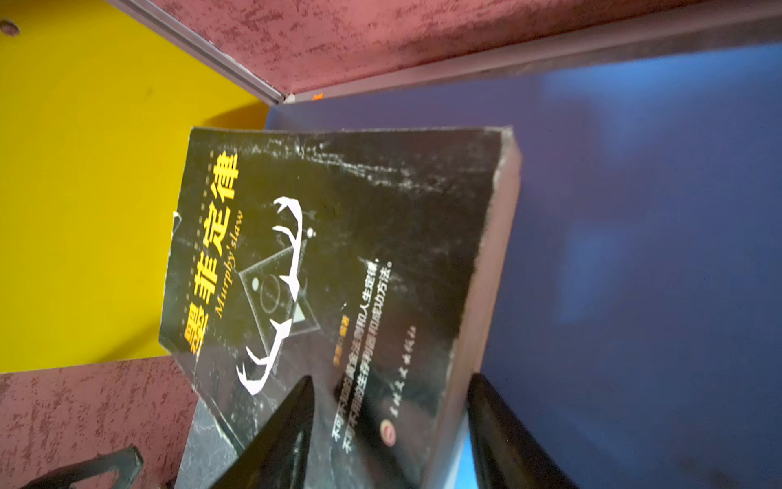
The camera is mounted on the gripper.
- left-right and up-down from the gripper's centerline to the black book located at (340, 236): 0.6 inches to the left / 1.7 inches up
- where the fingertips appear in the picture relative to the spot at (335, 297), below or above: below
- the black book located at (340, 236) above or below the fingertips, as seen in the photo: above
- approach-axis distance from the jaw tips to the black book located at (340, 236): 1.2 inches
